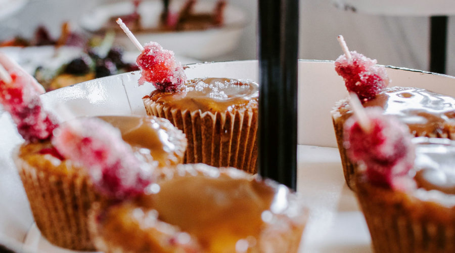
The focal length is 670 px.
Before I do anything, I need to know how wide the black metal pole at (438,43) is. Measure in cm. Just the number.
1.4
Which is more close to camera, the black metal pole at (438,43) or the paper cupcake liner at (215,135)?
paper cupcake liner
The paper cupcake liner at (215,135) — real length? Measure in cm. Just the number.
6.6
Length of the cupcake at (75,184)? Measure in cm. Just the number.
7.1
